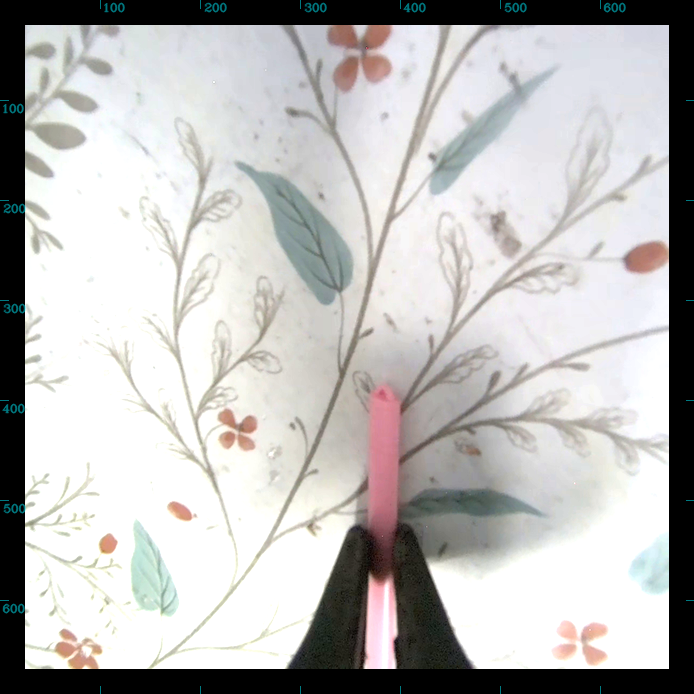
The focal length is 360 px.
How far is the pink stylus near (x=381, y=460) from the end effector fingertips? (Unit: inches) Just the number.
1.0
